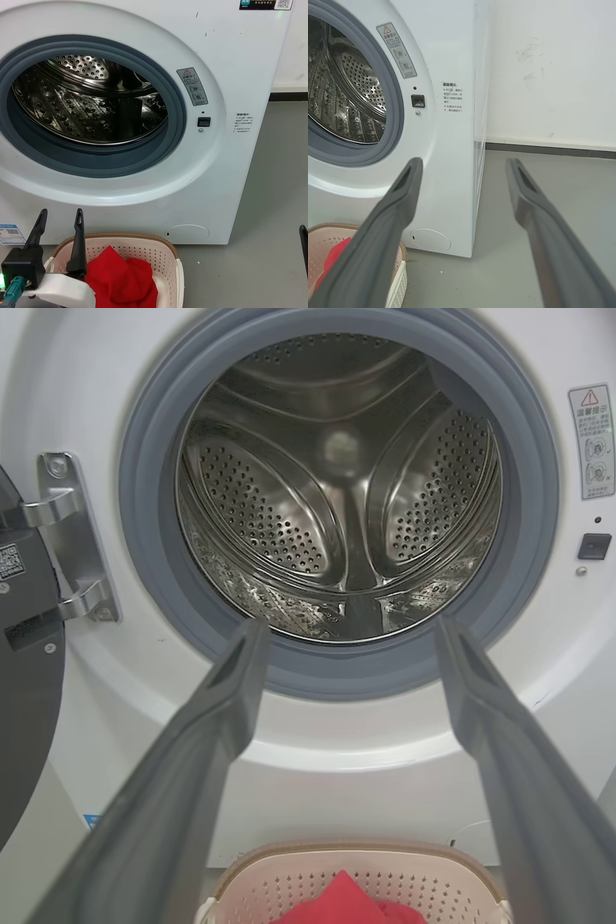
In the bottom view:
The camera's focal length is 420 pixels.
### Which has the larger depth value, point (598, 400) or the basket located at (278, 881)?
the basket located at (278, 881)

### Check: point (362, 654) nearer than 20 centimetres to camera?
no

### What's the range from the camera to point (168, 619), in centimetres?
about 38.4 centimetres

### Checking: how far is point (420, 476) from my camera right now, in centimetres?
about 66.7 centimetres

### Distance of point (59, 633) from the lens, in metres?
about 0.337 metres

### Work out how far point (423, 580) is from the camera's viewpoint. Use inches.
about 28.5 inches

